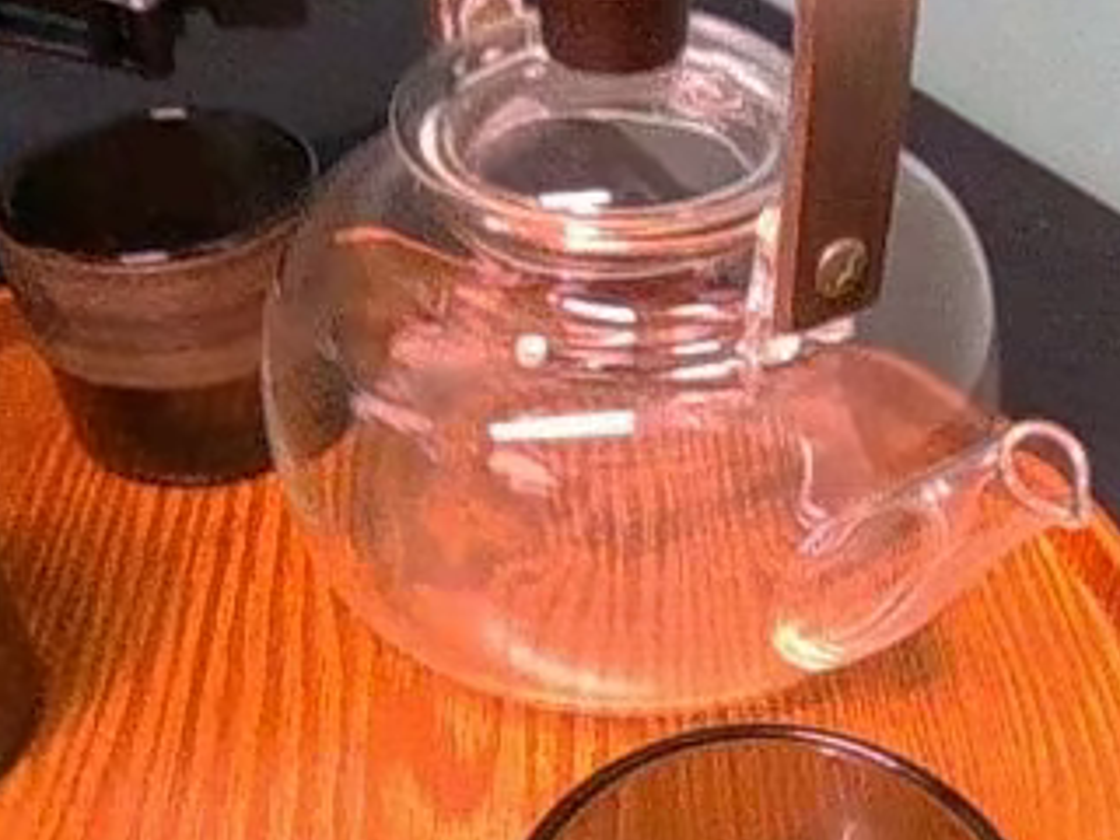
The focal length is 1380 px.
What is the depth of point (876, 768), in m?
0.185
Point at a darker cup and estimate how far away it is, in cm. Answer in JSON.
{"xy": [208, 194], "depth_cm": 32.7}
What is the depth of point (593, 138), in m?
0.233
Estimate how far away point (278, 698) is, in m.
0.267
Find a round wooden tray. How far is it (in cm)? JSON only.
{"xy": [250, 792], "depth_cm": 25.0}
